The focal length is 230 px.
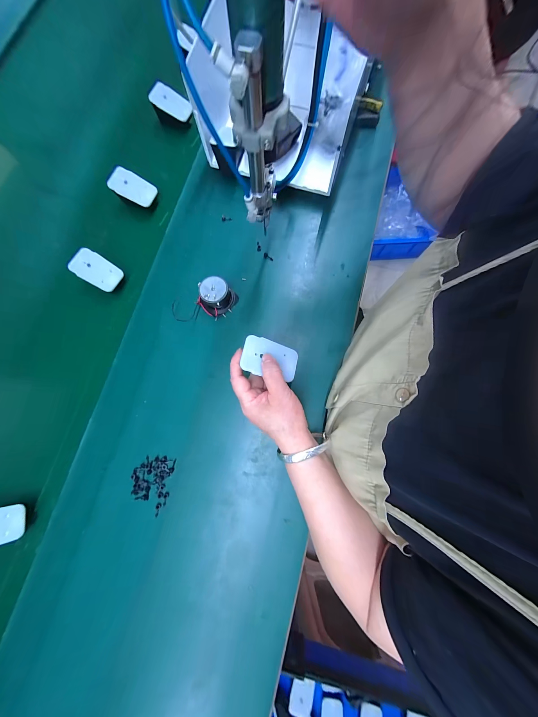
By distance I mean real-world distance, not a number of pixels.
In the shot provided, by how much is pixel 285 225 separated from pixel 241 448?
37.5 centimetres

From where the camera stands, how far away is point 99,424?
1.124 ft

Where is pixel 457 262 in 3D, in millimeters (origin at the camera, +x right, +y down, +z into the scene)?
(184, -93, 226)

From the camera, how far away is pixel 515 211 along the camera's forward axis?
7.74 inches

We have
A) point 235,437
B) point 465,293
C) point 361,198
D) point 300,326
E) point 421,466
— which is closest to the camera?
point 421,466

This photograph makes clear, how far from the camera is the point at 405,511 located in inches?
7.49

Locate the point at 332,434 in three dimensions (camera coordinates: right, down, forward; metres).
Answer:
(0.074, 0.089, 0.270)

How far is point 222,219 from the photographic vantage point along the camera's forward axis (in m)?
0.406

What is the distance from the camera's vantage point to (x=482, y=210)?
22.1 centimetres

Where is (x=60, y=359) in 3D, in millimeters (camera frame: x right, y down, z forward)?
(-361, 2, 401)

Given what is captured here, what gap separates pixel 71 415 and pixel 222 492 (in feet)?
0.932

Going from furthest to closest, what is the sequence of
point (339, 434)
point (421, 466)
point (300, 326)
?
point (300, 326), point (339, 434), point (421, 466)

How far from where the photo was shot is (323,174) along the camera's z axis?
17.39 inches

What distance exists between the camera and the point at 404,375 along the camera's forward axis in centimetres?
23.6

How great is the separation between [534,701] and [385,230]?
4.190ft

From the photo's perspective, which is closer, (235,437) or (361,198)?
(235,437)

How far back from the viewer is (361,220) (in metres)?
0.406

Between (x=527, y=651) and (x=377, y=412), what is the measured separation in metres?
0.154

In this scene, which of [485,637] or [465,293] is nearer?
[485,637]

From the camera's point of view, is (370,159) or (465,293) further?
(370,159)

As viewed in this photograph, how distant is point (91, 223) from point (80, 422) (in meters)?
0.360

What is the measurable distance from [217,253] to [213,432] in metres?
0.297

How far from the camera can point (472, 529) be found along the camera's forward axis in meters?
0.146
